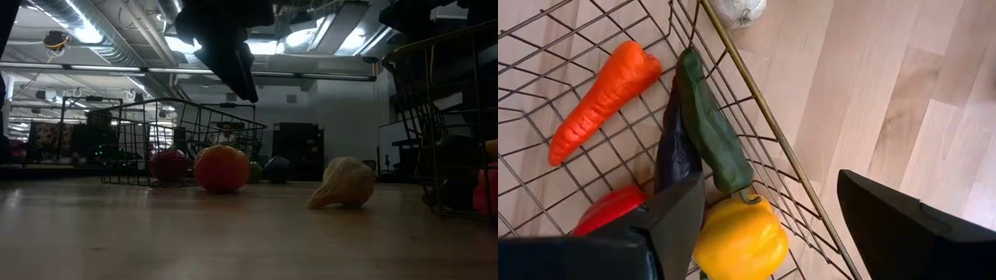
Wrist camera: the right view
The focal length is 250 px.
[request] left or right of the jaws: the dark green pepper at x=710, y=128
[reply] left
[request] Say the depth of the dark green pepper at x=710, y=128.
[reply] about 7.9 in
